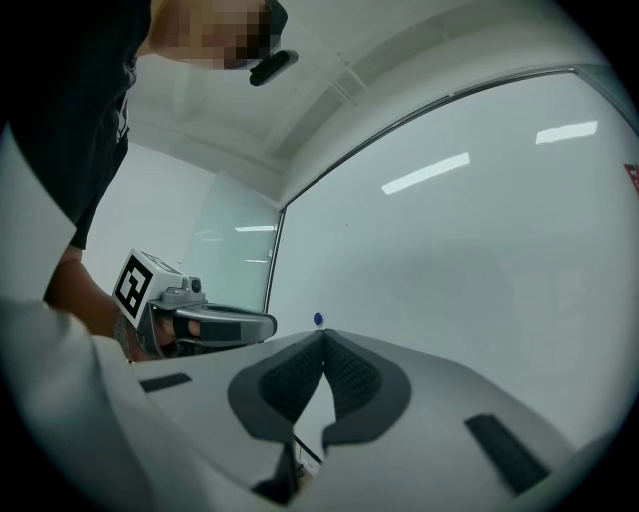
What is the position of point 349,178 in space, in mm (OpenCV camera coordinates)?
(85, -227, 414)

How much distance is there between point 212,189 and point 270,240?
2.649ft

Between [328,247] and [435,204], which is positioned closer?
[435,204]

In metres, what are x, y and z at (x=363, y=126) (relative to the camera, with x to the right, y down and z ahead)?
(0.369, -1.115, 1.046)

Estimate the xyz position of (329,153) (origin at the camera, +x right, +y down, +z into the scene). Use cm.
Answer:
(8.7, -101.9, 134.2)

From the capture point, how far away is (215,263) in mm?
1204

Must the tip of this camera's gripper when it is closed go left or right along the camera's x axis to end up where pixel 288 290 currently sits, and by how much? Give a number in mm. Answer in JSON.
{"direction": "left", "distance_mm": 111}

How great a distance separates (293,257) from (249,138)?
261.7cm

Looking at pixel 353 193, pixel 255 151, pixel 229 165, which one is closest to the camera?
pixel 353 193

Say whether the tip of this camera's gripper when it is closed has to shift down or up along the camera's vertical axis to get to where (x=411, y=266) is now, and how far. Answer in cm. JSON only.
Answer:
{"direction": "up", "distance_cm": 3.4}

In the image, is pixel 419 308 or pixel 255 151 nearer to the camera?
pixel 419 308

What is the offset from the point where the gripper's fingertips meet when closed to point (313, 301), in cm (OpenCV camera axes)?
(-1.5, 7.3, 29.5)

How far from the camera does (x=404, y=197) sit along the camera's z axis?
26.7cm

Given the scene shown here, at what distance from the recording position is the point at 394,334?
8.62 inches

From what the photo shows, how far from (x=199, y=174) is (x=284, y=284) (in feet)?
6.222

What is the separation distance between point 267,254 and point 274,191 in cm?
115.8

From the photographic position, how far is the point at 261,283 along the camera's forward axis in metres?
1.458

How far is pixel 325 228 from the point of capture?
44.1cm

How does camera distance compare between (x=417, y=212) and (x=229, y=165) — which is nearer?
(x=417, y=212)

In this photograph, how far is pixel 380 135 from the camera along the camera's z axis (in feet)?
1.165

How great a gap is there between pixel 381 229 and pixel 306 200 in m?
0.394

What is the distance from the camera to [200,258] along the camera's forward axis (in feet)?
3.697

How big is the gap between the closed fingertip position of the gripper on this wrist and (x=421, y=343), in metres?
0.192

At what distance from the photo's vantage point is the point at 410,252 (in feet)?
0.777

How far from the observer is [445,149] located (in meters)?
0.210

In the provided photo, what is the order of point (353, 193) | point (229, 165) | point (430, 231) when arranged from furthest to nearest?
point (229, 165) → point (353, 193) → point (430, 231)

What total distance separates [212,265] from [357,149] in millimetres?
1407
